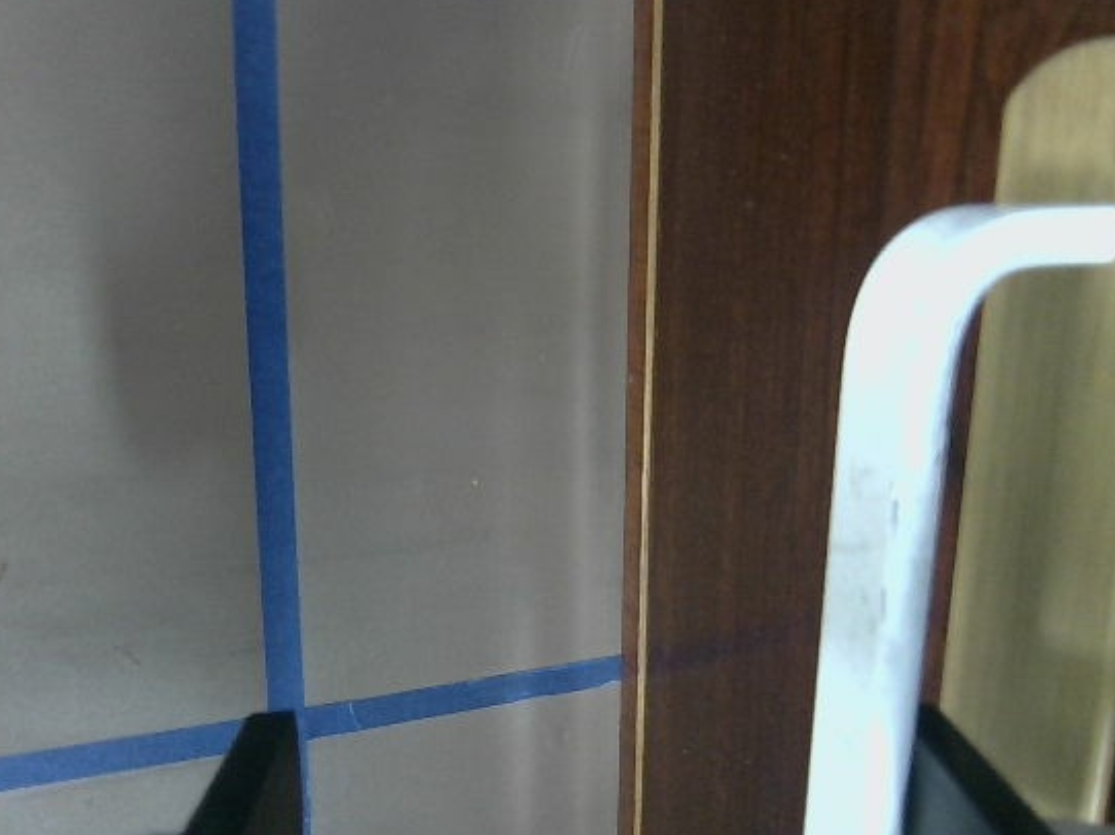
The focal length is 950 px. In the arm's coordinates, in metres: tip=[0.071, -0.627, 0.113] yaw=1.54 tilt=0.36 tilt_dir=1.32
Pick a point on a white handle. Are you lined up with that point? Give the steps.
White handle: pixel (875, 504)
Where the gripper would land: (408, 515)
Offset right in the picture: about 0.030 m
Offset up in the picture: about 0.045 m
Picture right, in the arm's axes = (cos(yaw), sin(yaw)) = (cos(1.54), sin(1.54)) = (0.031, 1.000)
Picture up, in the arm's axes = (-sin(yaw), cos(yaw)) = (-1.000, 0.031)
Move = offset right * picture right + offset up * picture up = 0.030 * (0.031, 1.000) + 0.045 * (-1.000, 0.031) = (-0.044, 0.031) m
Goal = tip + move = (0.071, -0.627) + (-0.044, 0.031) = (0.027, -0.596) m
Length of the move = sqrt((-0.044)^2 + 0.031^2) = 0.054 m
Lined up (within 0.02 m)? 0.054 >= 0.02, so no
